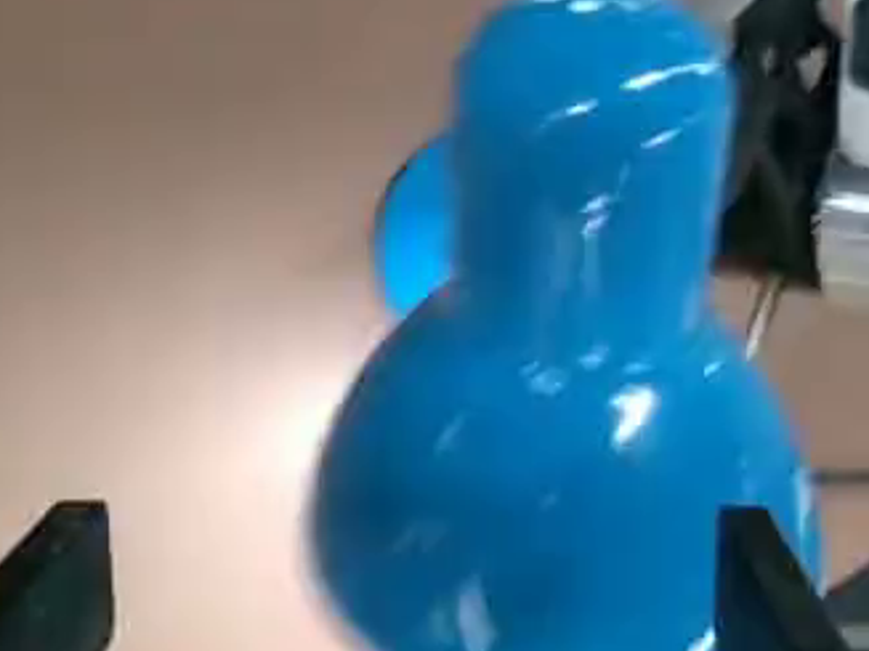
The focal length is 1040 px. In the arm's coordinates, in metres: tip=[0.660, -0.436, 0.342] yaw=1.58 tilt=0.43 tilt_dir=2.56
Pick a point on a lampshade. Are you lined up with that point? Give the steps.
Lampshade: at (551, 434)
Going straight down, the gripper lands at: (385, 502)
Offset right in the picture ≈ 0.028 m
Offset up in the picture ≈ 0.012 m
Picture right, in the arm's axes = (cos(yaw), sin(yaw)) = (cos(1.58), sin(1.58)) = (-0.009, 1.000)
Picture up, in the arm's axes = (-sin(yaw), cos(yaw)) = (-1.000, -0.009)
Move = offset right × picture right + offset up × picture up = 0.028 × (-0.009, 1.000) + 0.012 × (-1.000, -0.009) = (-0.012, 0.028) m
Goal = tip + move = (0.660, -0.436) + (-0.012, 0.028) = (0.648, -0.408) m
Distance to move = √((-0.012)² + 0.028²) = 0.030 m
Lined up (within 0.02 m)? 0.030 ≥ 0.02, so no
